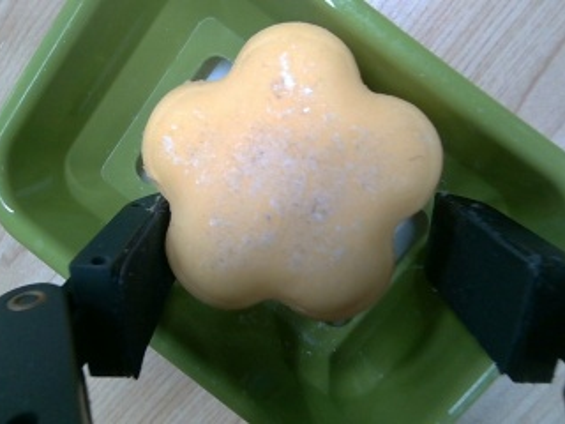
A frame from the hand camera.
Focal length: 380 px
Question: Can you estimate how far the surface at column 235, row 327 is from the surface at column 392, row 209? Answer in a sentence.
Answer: It comes to 2.4 in.

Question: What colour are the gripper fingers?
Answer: The gripper fingers are black.

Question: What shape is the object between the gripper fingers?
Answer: A flower with five rounded petals.

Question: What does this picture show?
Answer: A pale orange, flower-shaped object that looks like soap sits in a green dish on a wood-grain surface, with dark gripper fingers on either side.

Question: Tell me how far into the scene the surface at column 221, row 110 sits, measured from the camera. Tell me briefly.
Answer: Approximately 2.9 in.

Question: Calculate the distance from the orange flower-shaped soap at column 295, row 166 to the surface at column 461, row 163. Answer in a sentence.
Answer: That's roughly 1.9 in.

